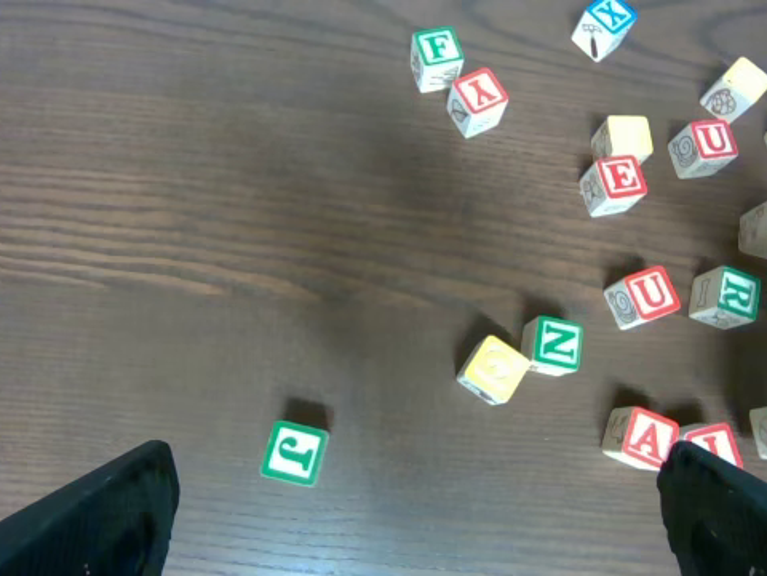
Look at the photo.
<question>To make the yellow block located at (497,367)'s bounding box enclose the cube located at (703,146) as well, do you extend it on the left or right side?</question>
<answer>right</answer>
<question>Taking x to grow rightward, would the offset dx = x_object - x_centre for the cube located at (703,146) be negative or positive?</question>
<answer>positive</answer>
